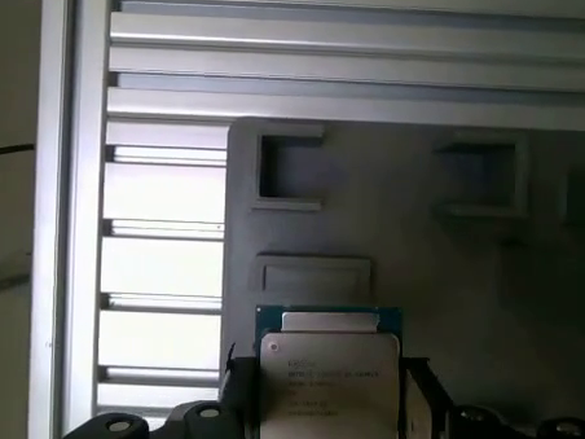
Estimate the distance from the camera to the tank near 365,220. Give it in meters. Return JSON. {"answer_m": null}
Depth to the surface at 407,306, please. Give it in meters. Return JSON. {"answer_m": 0.269}
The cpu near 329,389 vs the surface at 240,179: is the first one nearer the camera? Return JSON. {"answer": true}
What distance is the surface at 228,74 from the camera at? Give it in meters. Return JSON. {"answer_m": 0.272}
